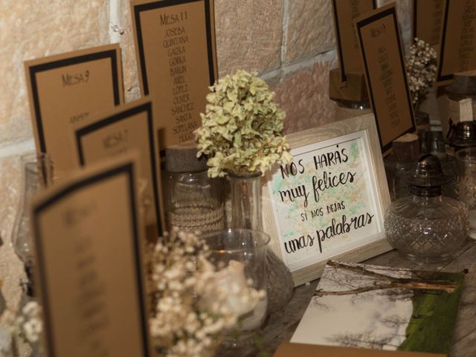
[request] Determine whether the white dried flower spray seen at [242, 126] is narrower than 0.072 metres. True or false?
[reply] false
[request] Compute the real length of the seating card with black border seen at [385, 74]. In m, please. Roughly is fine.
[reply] 0.2
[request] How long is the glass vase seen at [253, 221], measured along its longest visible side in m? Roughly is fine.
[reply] 0.2
